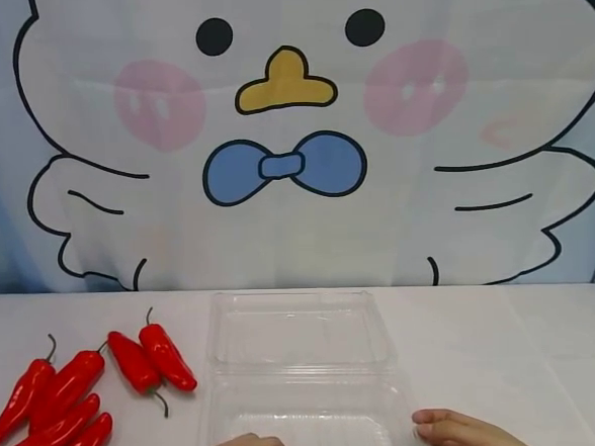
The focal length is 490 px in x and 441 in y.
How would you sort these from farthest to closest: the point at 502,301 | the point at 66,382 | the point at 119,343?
the point at 502,301 > the point at 119,343 > the point at 66,382

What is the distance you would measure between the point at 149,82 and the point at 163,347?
35.9 cm

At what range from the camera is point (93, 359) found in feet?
1.910

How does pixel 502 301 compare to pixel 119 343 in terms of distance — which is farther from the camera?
pixel 502 301

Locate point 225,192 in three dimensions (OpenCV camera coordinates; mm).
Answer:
(-96, -45, 651)

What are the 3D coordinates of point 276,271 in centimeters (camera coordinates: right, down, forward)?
(-3.1, 8.0, 74.0)

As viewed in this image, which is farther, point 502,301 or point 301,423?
point 502,301

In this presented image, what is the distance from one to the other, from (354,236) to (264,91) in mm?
265

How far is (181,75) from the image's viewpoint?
1.809ft

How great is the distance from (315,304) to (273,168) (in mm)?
219

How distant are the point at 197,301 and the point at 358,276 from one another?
9.79 inches

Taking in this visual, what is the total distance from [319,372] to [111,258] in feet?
1.219

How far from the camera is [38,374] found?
54.5 centimetres

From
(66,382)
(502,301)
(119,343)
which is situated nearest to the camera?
(66,382)

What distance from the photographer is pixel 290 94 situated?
0.612 metres

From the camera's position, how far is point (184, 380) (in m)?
0.562

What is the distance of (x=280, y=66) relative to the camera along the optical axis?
594 millimetres

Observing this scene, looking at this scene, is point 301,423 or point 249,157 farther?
point 249,157

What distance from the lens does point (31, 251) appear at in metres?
0.669

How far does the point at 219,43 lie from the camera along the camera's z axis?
540 millimetres

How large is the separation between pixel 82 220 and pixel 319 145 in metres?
0.367

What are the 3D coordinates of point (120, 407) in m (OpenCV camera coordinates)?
(-0.210, 0.246, 0.551)

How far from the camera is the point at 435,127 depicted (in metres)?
0.645
